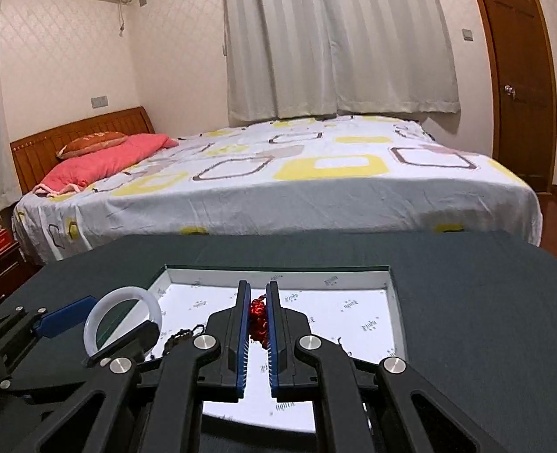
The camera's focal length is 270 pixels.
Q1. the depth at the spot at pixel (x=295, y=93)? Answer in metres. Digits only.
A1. 1.71

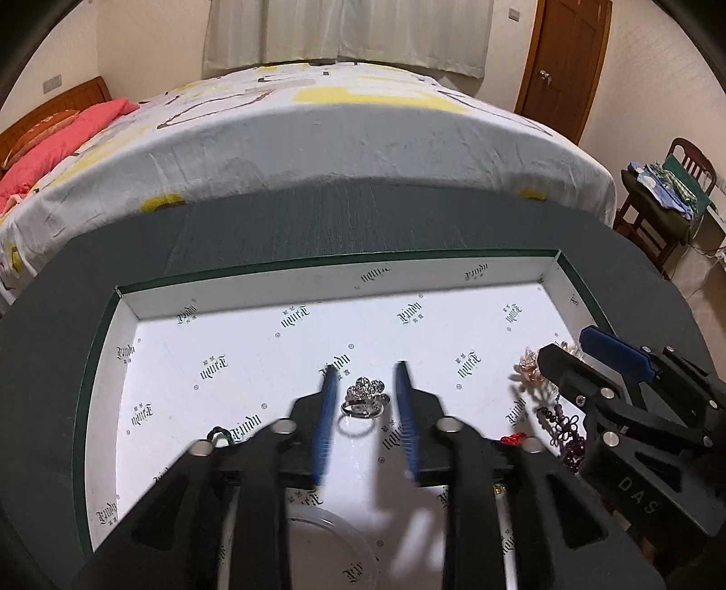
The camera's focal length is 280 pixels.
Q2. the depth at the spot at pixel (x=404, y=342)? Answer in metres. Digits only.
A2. 0.16

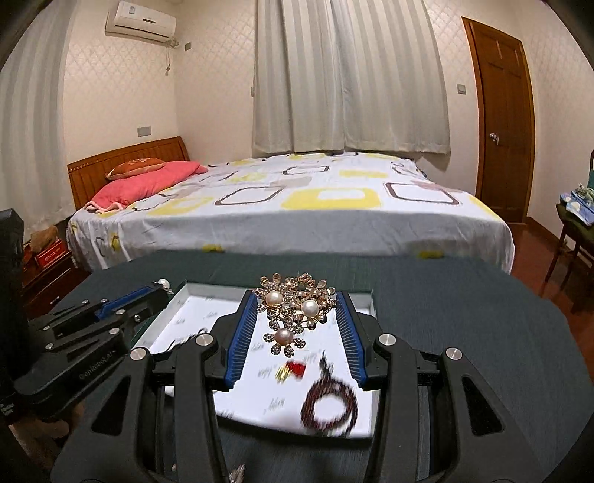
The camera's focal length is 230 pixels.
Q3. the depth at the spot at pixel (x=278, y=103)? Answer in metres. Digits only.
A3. 1.68

